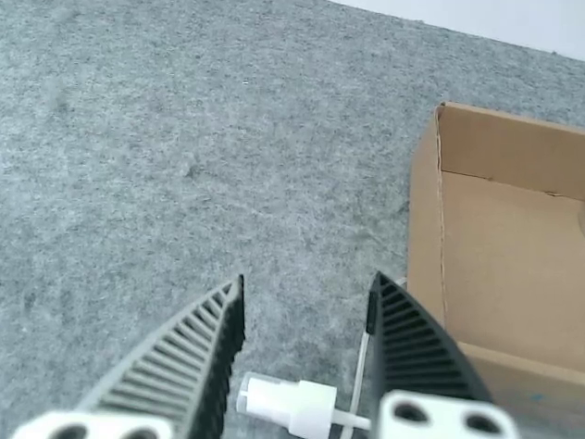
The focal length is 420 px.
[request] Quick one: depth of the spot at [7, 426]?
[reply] Approximately 8.8 inches
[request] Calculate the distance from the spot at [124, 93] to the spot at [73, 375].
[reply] Approximately 9.2 inches
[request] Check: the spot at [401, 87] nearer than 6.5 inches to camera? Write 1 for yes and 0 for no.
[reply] 0
